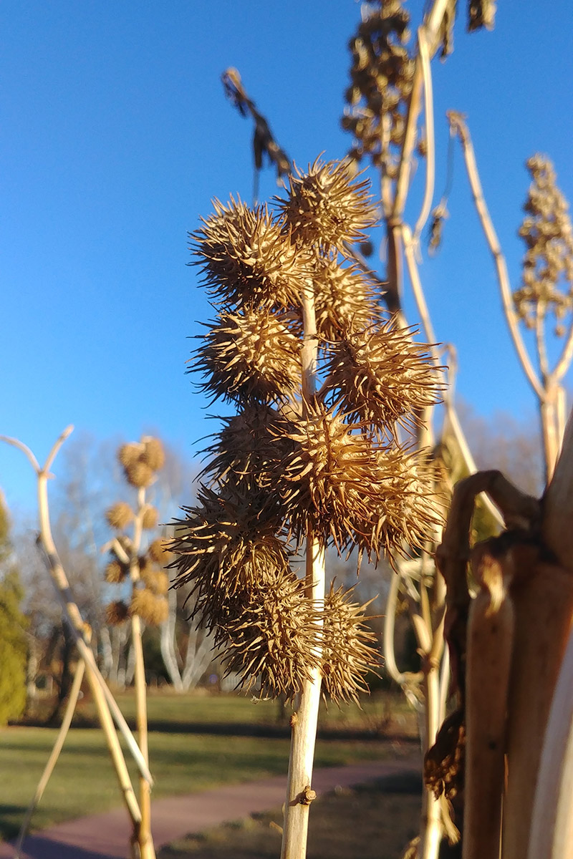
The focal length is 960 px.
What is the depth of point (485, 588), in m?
0.15
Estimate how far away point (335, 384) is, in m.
0.22
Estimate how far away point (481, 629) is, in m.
0.15
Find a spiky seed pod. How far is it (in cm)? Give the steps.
Location: (326, 473)
Edge pixels: (323, 532), (331, 409)
Span in the image = √((331 - 323)² + (532 - 409)²) = 123 px
Real span ≈ 2.6 cm
Depth = focal length · real span / span in the image = 960 · 2.6 / 123 = 20.3 cm
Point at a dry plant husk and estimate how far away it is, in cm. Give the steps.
Location: (228, 548)
Edge pixels: (197, 613), (252, 489)
Span in the image = √((252 - 197)² + (613 - 489)²) = 136 px
Real span ≈ 3.1 cm
Depth = focal length · real span / span in the image = 960 · 3.1 / 136 = 21.9 cm
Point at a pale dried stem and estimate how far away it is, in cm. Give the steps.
Location: (494, 250)
Edge pixels: (453, 111), (541, 399)
Span in the image = √((541 - 453)² + (399 - 111)²) = 301 px
Real span ≈ 16.1 cm
Depth = focal length · real span / span in the image = 960 · 16.1 / 301 = 51.3 cm
